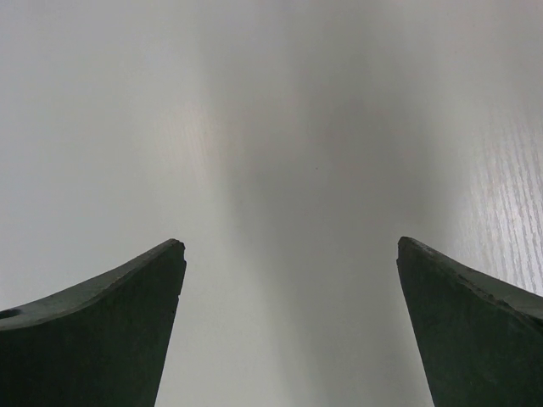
Q: Tell me the distance between the camera and the point at x=391, y=172. [millimetres] No need to be exact.
A: It's roughly 223 millimeters from the lens.
Q: Estimate the camera's range to the point at x=106, y=203. [millimetres] No need to be exact.
A: Roughly 329 millimeters from the viewpoint.
Q: What's the straight distance from the point at x=297, y=301 over to the point at x=350, y=91 in millimetres? No need to be exact.
A: ~147 millimeters
Q: Which one is more in the foreground, the point at x=350, y=91 or the point at x=167, y=65?
A: I'd say the point at x=350, y=91.
Q: Depth estimate for the point at x=297, y=301, please. [millimetres] No need to be exact.
A: About 259 millimeters from the camera.
Q: Which is farther out, the point at x=431, y=312 or the point at x=253, y=212?
A: Looks like the point at x=253, y=212.
Q: If you measured straight from the point at x=106, y=203 to the point at x=253, y=212 with a ruler, what would you get in millimetres? No need to be exact.
A: Around 146 millimeters.
Q: What is the direct line distance between the point at x=391, y=172 and the point at x=431, y=312 in millimetres? No need to be exact.
A: Approximately 126 millimeters.
